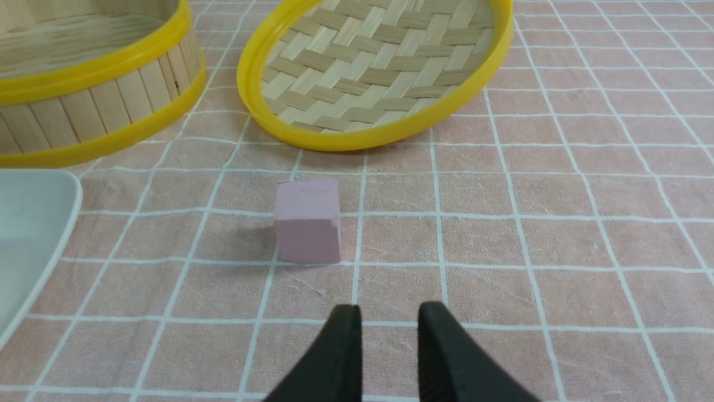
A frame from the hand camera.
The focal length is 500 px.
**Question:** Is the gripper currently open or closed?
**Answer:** The gripper is open, as there is a visible gap between its two fingers.

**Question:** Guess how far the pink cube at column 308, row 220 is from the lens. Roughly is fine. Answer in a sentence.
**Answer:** The pink cube at column 308, row 220 has a depth from the camera of 11 inches.

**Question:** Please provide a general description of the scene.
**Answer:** A small pinkish-purple block rests on a pale surface marked with light crossing lines. Behind it are two woven items with yellow rims, and part of a smooth, pale object is visible at the left edge. Two dark gripper fingers extend into view from the bottom.

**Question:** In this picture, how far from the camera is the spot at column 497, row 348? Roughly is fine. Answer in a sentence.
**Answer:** The camera is separated from the spot at column 497, row 348 by 10 inches.

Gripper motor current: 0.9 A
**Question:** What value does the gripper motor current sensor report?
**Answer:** The gripper motor current sensor reports 0.9 A.

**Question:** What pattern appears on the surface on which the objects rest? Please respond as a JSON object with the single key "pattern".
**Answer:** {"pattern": "grid of light lines"}

